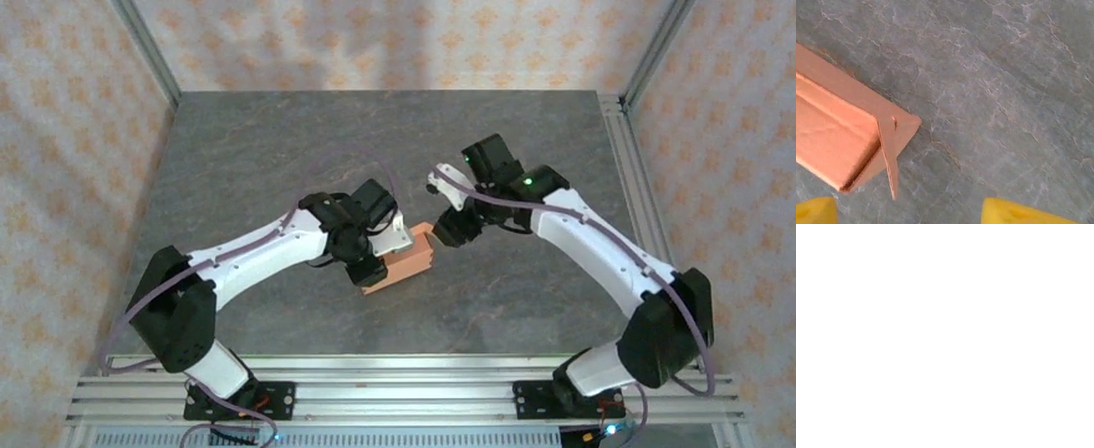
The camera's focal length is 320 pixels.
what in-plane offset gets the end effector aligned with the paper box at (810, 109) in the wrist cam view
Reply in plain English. 4.6 cm left and 0.2 cm up, then it's aligned.
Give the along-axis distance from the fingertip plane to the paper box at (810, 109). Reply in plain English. 6.0 cm from the fingertips.
